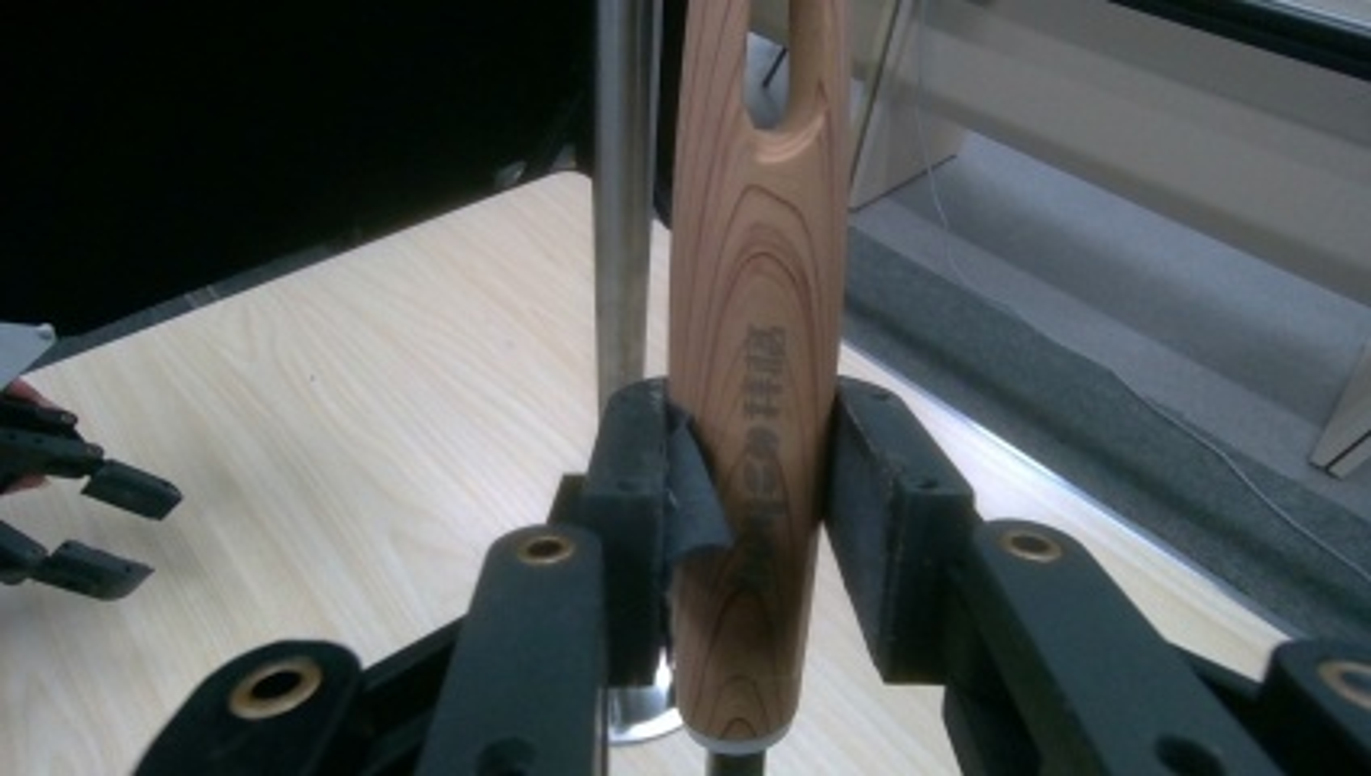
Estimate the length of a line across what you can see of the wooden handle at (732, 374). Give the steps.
Physical size ≈ 2.2 cm
Edge pixels: (670, 373), (835, 378)
Size in pixels = √((835 - 670)² + (378 - 373)²) = 165 px
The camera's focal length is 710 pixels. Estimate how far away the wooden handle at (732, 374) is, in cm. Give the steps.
Distance from the camera = focal length · physical size / size in pixels = 710 · 2.2 / 165 = 9.5 cm
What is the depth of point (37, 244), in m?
1.007
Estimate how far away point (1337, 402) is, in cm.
163.4
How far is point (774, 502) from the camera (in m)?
0.093
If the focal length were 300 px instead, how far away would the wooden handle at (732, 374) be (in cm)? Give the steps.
Distance from the camera = focal length · physical size / size in pixels = 300 · 2.2 / 165 = 4.0 cm
